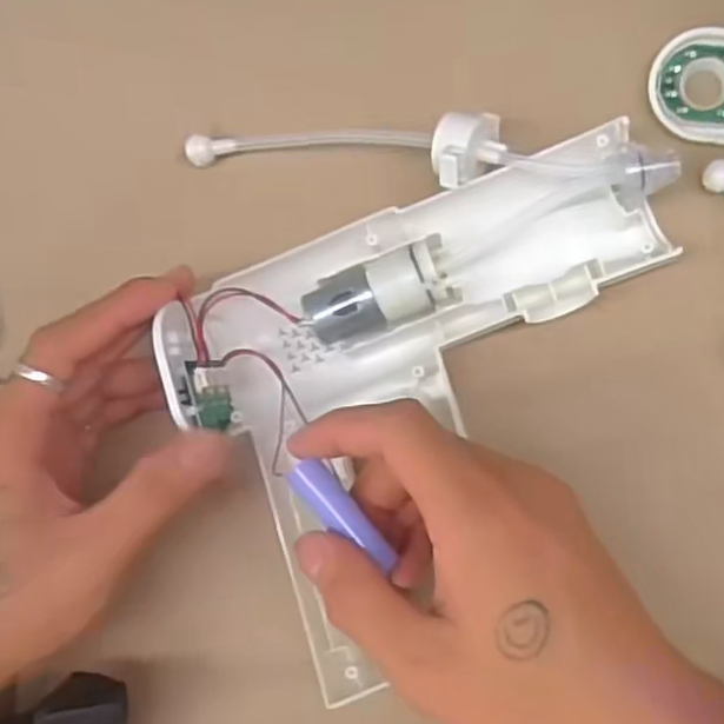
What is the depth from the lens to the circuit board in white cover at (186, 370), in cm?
33.3
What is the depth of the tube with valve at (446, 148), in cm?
33.6
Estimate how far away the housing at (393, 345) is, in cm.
33.8
